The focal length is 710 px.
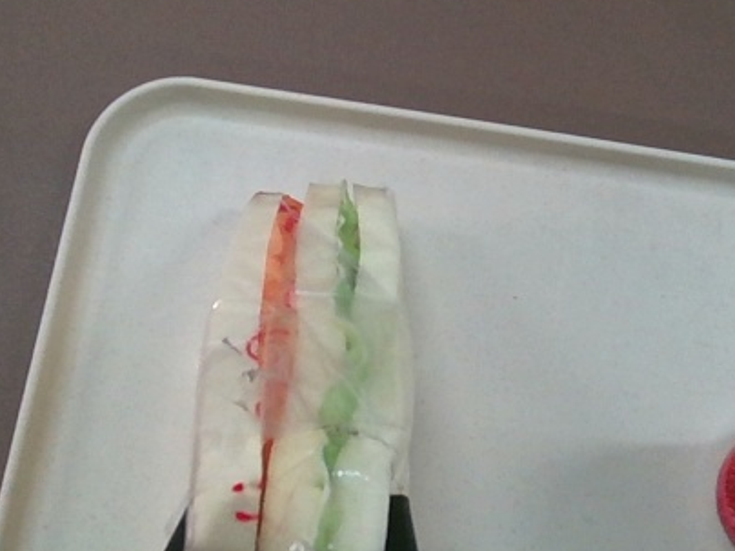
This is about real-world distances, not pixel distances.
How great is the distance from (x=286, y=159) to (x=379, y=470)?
14.8cm

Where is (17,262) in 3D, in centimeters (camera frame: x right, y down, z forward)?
(-12.2, -0.4, 24.0)

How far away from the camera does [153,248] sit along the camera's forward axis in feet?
0.794

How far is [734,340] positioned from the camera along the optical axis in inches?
9.95

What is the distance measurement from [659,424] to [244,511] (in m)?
0.171

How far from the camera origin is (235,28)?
0.268 meters

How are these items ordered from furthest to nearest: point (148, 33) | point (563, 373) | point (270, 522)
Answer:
point (148, 33), point (563, 373), point (270, 522)

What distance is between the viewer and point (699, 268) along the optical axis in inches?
10.15

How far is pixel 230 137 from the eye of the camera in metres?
0.254

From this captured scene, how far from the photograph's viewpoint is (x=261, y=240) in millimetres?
157

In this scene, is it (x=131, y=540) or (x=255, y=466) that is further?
(x=131, y=540)

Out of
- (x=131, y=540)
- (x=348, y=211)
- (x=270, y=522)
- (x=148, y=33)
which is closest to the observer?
(x=270, y=522)

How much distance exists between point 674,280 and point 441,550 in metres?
0.125

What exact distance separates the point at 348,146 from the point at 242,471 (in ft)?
0.513

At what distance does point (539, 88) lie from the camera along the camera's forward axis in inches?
10.76

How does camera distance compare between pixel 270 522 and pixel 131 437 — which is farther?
pixel 131 437

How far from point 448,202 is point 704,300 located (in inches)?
3.86

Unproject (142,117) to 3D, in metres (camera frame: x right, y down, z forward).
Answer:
(-0.081, -0.057, 0.251)

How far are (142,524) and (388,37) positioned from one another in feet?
0.642

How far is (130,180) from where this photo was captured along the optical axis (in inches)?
9.72

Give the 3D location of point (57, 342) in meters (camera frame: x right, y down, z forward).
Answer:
(-0.102, 0.022, 0.227)

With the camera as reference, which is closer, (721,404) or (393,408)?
(393,408)

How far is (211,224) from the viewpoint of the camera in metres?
0.246
